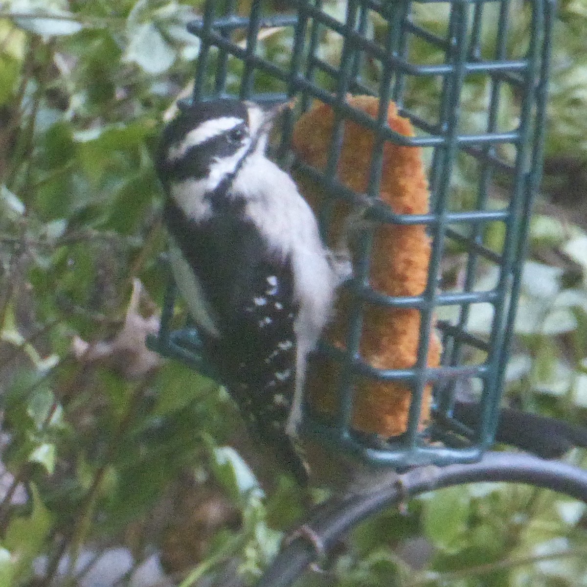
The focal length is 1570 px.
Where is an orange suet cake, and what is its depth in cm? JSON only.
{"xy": [386, 265], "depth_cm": 55.3}
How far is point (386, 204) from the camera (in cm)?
53.4
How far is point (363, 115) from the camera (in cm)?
52.6
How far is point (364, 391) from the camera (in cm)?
56.2
